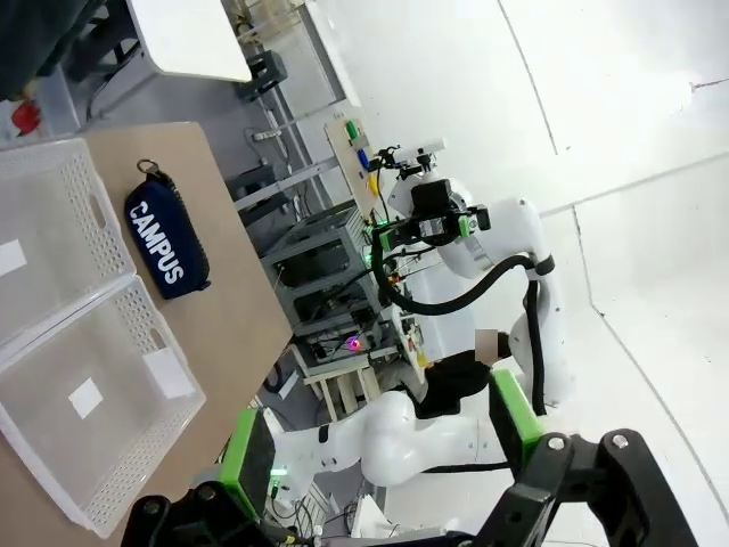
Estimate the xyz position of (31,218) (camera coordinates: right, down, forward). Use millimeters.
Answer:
(-450, -83, 418)

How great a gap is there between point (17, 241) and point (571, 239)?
4605 mm

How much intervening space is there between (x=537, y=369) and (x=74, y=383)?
0.725 metres

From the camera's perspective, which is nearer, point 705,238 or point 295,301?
point 295,301

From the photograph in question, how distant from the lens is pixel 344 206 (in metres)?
2.843

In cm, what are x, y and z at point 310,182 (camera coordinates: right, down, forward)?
(-54.4, -92.7, 385.4)

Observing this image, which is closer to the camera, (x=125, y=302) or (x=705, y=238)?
(x=125, y=302)

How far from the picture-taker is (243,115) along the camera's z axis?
316.3cm

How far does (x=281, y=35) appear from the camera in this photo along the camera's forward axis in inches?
138.28

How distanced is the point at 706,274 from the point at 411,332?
3.843 metres

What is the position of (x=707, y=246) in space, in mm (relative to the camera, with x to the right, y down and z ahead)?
(4141, -406, 3793)

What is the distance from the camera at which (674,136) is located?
343.3 centimetres

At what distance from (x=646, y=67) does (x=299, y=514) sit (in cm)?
479.2

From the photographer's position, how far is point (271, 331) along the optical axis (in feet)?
3.194

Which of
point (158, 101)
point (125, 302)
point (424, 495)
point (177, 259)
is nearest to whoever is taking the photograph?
point (125, 302)

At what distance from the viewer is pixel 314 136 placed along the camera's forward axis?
12.882 ft

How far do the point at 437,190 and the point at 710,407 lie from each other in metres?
3.125

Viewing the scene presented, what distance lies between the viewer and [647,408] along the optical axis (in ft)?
8.498

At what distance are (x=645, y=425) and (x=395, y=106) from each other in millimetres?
3611

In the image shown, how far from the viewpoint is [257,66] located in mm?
2938

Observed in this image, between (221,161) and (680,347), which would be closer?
(221,161)

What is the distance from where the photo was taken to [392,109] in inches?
152.74

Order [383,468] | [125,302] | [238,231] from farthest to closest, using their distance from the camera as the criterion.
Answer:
[238,231] → [383,468] → [125,302]
